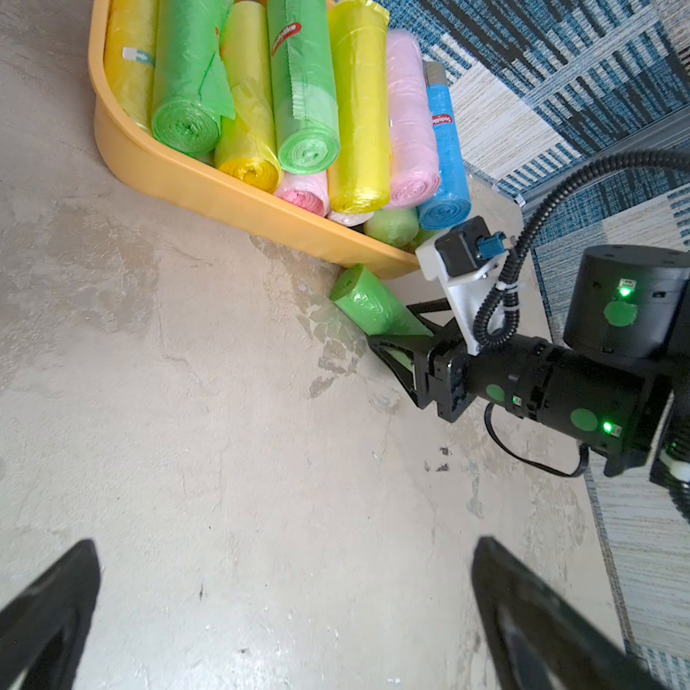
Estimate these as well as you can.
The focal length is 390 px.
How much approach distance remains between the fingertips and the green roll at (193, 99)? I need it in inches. 8.2 inches.
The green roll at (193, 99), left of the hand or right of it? Left.
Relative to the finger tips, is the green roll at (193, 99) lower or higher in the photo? Higher.
